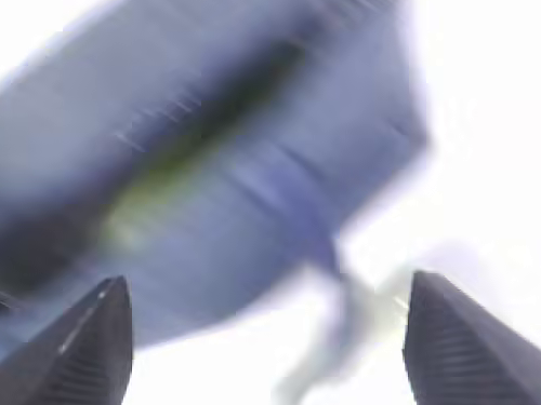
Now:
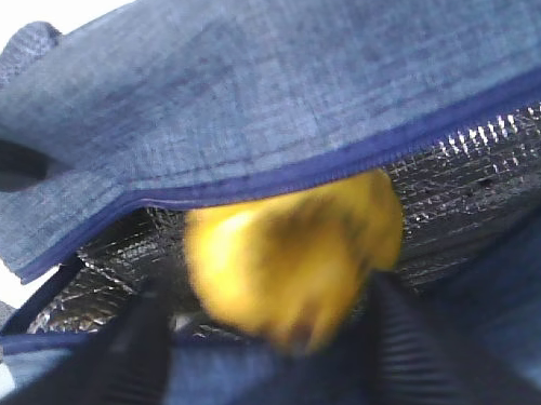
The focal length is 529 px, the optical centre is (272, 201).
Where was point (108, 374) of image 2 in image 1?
on the gripper
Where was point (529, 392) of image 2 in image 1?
on the gripper
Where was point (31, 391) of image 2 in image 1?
on the gripper
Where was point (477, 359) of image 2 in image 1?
on the gripper
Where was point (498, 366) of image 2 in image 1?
on the gripper
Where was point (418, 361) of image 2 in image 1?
on the gripper
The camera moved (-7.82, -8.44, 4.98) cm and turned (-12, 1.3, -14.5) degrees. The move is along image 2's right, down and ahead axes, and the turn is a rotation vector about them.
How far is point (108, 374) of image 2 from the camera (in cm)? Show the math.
In image 1: it moves with the camera, so can't triangulate
Depth by eye ~ 7.9 cm
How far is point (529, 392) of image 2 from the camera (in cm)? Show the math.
In image 1: it moves with the camera, so can't triangulate
Depth by eye ~ 7.5 cm
